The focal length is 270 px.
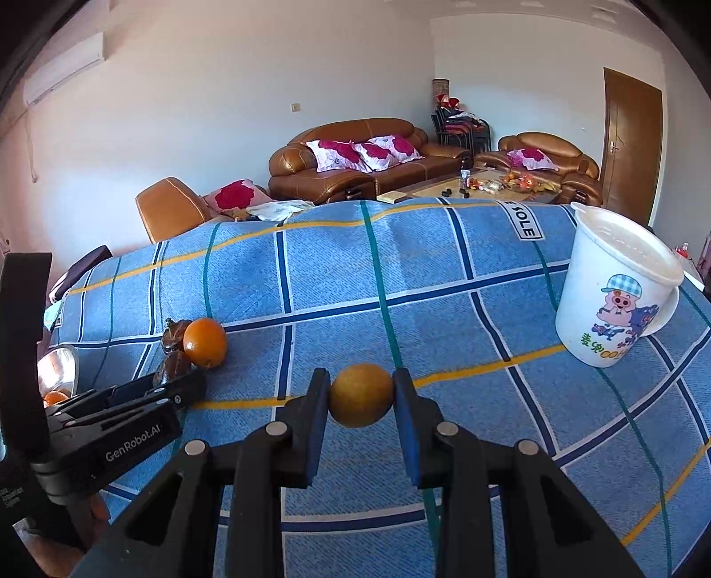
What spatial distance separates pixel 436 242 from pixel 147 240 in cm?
245.3

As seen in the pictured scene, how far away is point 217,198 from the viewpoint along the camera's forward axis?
5.172ft

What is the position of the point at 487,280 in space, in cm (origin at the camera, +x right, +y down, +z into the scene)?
(11.1, -2.2, 21.6)

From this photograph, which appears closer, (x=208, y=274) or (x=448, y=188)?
(x=208, y=274)

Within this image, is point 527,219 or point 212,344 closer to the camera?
point 212,344

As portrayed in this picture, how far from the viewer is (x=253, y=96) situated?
1.80 meters

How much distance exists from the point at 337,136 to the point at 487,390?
2754 millimetres

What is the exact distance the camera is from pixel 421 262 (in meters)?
0.22

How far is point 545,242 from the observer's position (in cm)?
21.8

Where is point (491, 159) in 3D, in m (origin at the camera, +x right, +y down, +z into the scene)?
(1.531, -1.691, 2.545)

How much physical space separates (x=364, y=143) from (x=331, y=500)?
275.8 centimetres

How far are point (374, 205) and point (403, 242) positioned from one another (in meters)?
0.06

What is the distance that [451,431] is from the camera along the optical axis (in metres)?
0.08

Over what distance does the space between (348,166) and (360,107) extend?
128.6 cm

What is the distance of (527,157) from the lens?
227.1 centimetres

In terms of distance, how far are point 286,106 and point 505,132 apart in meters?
2.90

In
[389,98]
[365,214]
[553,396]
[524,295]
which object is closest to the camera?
[553,396]

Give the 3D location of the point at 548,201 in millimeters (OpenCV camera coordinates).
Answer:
(1225, -678, 1353)

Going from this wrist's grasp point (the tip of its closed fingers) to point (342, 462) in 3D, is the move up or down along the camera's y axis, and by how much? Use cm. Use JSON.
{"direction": "down", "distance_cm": 4.8}

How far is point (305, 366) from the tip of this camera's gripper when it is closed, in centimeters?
6.9

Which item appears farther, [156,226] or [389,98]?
[389,98]

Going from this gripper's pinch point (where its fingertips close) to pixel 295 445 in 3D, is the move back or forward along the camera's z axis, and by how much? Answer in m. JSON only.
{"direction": "back", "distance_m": 0.055}

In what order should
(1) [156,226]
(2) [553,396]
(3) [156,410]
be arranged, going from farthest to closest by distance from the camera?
(1) [156,226] → (2) [553,396] → (3) [156,410]

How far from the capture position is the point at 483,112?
9.499 feet

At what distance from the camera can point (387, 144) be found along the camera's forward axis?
238.4 centimetres

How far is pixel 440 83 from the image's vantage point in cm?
302.2

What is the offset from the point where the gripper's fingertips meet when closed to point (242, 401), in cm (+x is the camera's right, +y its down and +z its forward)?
(-8.1, 2.9, 3.8)
